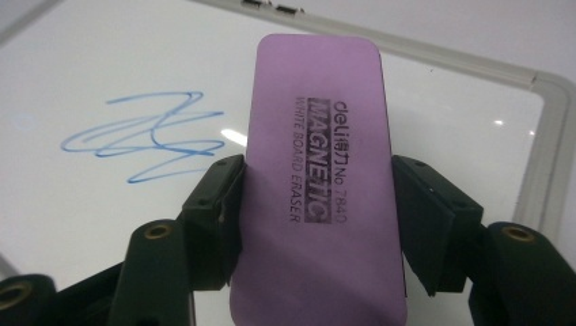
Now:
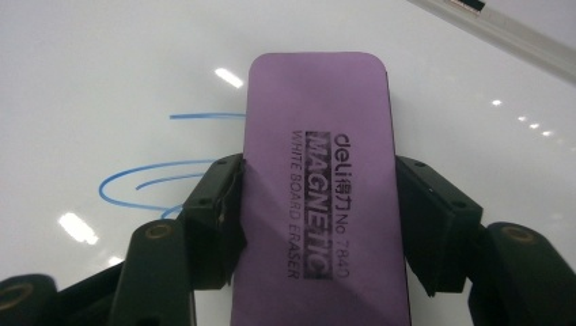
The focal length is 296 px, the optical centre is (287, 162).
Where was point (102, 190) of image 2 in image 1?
[65, 147]
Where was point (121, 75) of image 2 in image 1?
[82, 87]
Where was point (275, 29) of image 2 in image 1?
[173, 47]
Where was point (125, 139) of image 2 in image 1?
[81, 119]
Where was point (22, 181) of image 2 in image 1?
[20, 150]
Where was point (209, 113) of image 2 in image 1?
[130, 97]
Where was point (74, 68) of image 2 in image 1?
[55, 89]
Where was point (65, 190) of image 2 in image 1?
[44, 151]
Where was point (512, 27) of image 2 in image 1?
[319, 18]
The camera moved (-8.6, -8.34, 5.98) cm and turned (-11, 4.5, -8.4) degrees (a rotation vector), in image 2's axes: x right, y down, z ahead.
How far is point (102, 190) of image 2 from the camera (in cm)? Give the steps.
In image 1: (65, 147)
Lens distortion: small
Without the rotation = (65, 147) rotated by (11, -4.5, 8.4) degrees = (25, 48)
Shift in y = 48 - 190 = -142 px
Pixels from centre = 48 - 162 = -114 px
Depth = (focal length * move down - pixels from centre * move ahead) / shift = (296 * (-8.34) - (-114) * 5.98) / (-142) = (-2468.64 - (-681.72)) / (-142) = -1786.92 / (-142) = 12.6 cm
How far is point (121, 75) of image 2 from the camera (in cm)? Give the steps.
In image 1: (82, 87)
Lens distortion: small
Without the rotation = (82, 87) rotated by (11, -4.5, 8.4) degrees = (46, -21)
Shift in y = -21 - 75 = -96 px
Pixels from centre = -21 - 162 = -183 px
Depth = (focal length * move down - pixels from centre * move ahead) / shift = (296 * (-8.34) - (-183) * 5.98) / (-96) = (-2468.64 - (-1094.34)) / (-96) = -1374.3 / (-96) = 14.3 cm
